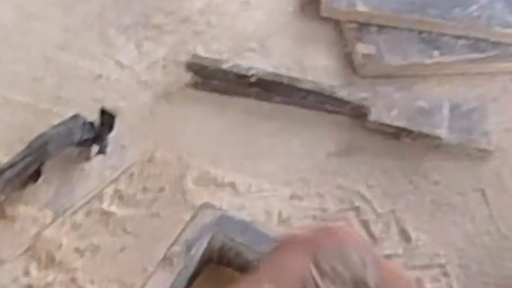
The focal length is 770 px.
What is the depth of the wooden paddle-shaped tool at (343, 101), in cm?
82.0
